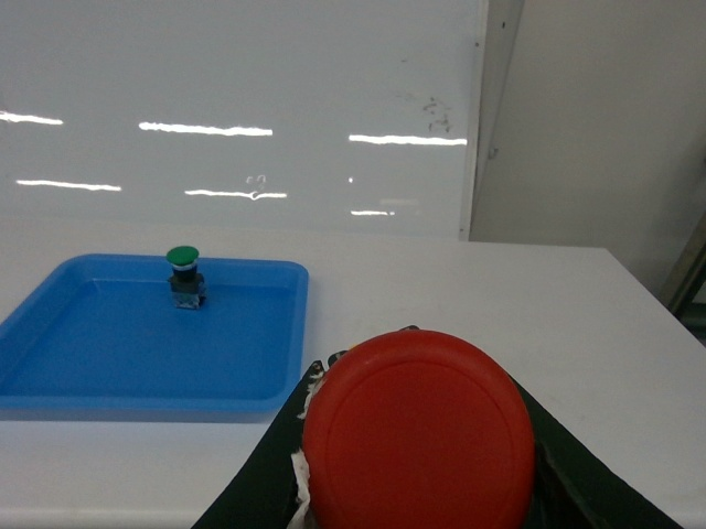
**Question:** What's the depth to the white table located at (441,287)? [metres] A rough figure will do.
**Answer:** The range from the camera to the white table located at (441,287) is 0.67 metres.

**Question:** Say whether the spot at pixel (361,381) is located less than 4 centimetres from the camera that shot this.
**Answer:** No.

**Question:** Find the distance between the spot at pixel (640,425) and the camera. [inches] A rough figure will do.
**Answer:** The z-distance from the camera to the spot at pixel (640,425) is 19 inches.

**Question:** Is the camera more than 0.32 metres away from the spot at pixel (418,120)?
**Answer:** Yes.

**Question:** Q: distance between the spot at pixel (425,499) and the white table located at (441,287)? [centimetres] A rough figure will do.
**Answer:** Going straight from the spot at pixel (425,499) to the white table located at (441,287) covers 61 centimetres.

